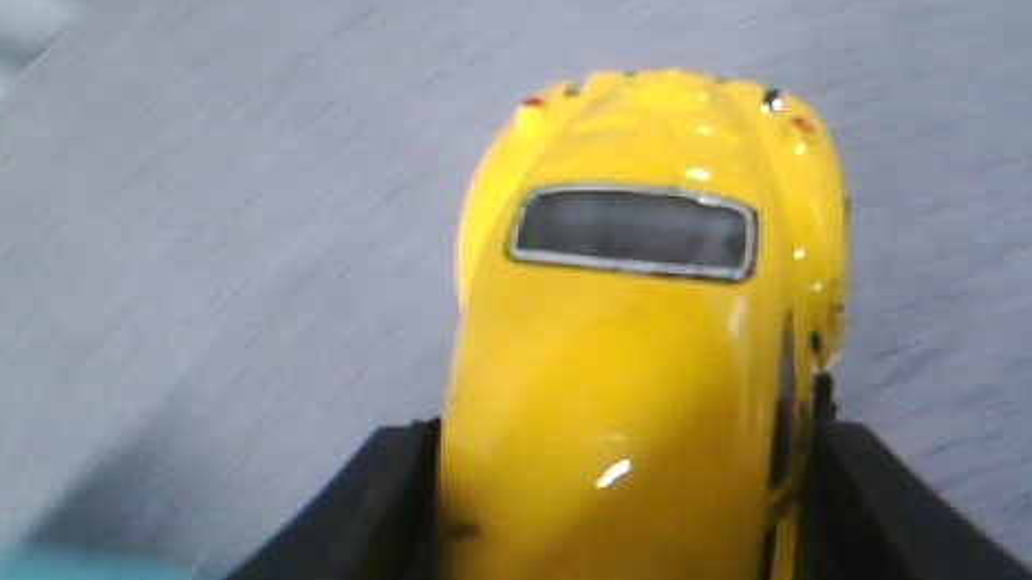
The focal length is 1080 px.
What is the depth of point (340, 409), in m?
0.337
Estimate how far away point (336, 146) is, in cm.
36.2
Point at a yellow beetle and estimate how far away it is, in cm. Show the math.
Position in the image: (651, 239)
Endpoints: (443, 439), (801, 468)
Size in the image = √((801 − 443)² + (468 − 439)²) = 359 px
Real size ≈ 3.6 cm
Distance = focal length × real size ÷ size in the image = 1080 × 3.6 ÷ 359 = 10.8 cm
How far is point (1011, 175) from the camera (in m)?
0.295
